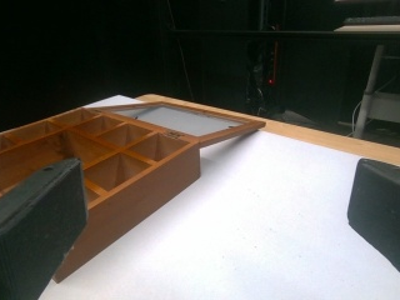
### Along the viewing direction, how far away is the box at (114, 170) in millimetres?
311 mm.

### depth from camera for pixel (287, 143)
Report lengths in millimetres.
430 mm.

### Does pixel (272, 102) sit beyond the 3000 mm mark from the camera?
No.

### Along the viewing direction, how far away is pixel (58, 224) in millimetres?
70 mm.

